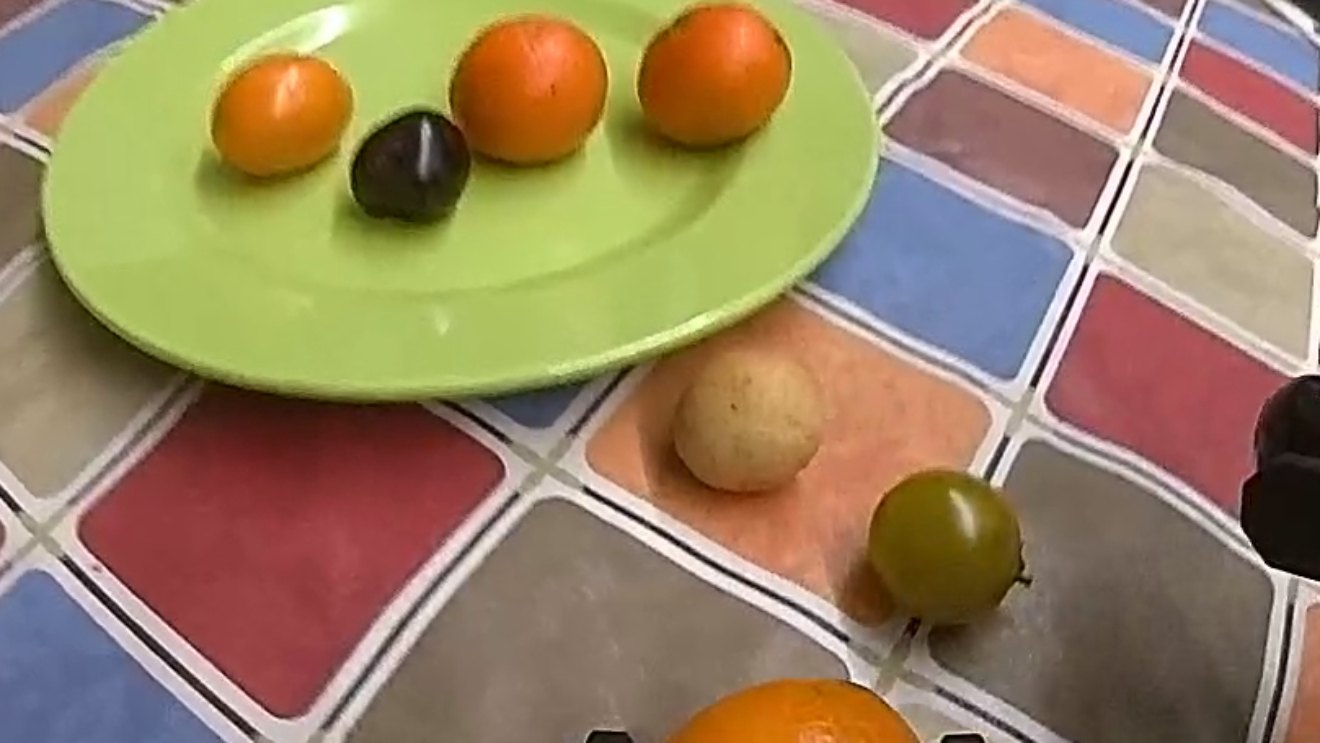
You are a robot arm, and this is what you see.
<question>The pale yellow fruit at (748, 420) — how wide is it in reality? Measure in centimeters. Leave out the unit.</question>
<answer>2.9</answer>
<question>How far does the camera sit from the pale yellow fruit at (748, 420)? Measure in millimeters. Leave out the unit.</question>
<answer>181</answer>
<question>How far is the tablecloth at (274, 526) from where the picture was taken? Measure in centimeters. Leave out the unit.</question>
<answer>17.1</answer>
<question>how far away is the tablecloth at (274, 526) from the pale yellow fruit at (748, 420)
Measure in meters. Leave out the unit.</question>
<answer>0.091</answer>
